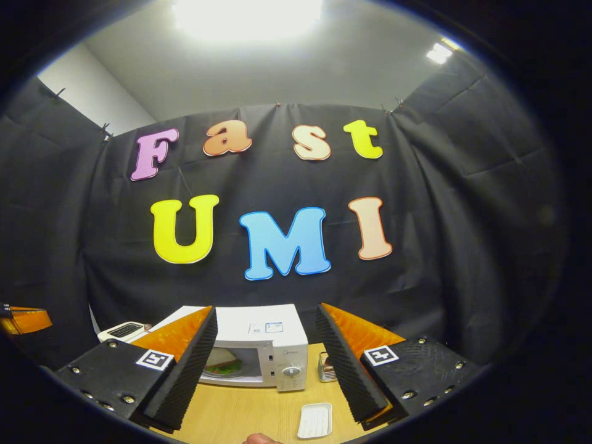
Which lies at a shorter distance from the camera: the microwave at [261, 339] or pixel [272, 319]?
Answer:
The microwave at [261, 339], I think.
I'd like the distance from the camera to the food at [225, 365].
Answer:
Maybe 0.421 m.
How big is the depth gap between pixel [379, 137] and pixel [156, 284]?
Answer:
My estimate is 0.317 m.
Which has the larger depth value, pixel [244, 82] or pixel [315, 345]?
Answer:
Farther: pixel [244, 82]
Would you say pixel [260, 149] sits under 1 m away from the camera?
Answer:
Yes.
How far is pixel [400, 209] from where the picture was taken?
Answer:
Roughly 0.872 m.
Taking depth into account, what's the distance between the food at [225, 365] and the microwave at [261, 339]?
Answer:
Somewhere around 0.226 m.
